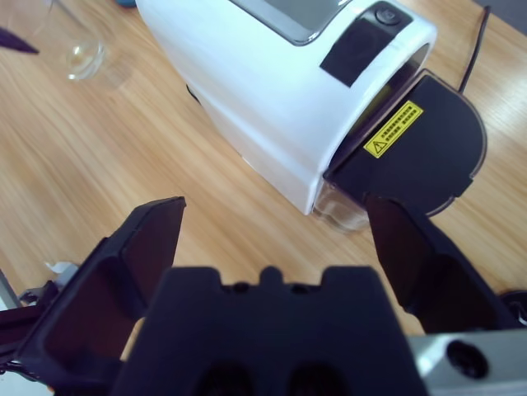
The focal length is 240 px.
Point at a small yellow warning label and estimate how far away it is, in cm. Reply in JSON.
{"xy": [410, 111], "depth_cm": 16.5}
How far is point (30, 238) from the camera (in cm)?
36.7
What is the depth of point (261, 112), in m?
0.16
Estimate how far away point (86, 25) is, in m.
0.43
